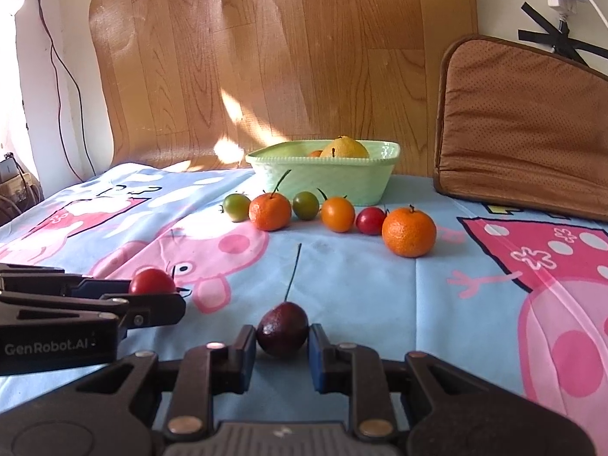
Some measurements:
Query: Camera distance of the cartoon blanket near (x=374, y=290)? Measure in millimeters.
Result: 204 mm
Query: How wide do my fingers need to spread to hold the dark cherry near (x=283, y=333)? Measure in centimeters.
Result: 2.2 cm
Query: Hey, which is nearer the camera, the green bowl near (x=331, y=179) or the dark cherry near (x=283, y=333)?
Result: the dark cherry
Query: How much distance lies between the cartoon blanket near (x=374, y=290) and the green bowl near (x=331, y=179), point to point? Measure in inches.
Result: 6.3 in
